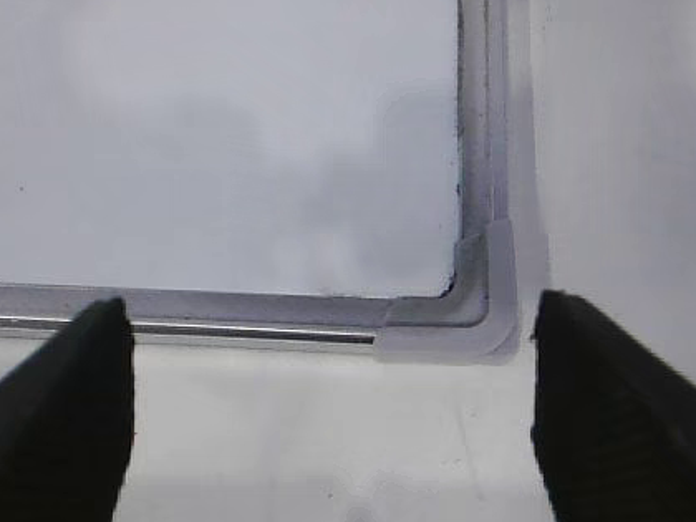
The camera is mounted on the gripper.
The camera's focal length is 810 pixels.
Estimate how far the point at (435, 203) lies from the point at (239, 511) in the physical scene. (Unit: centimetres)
12.5 centimeters

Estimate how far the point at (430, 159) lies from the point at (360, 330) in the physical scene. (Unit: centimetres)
7.2 centimeters

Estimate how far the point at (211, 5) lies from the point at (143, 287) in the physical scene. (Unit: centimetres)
12.3 centimeters

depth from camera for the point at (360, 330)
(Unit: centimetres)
27.6 centimeters

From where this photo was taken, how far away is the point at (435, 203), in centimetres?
29.8 centimeters

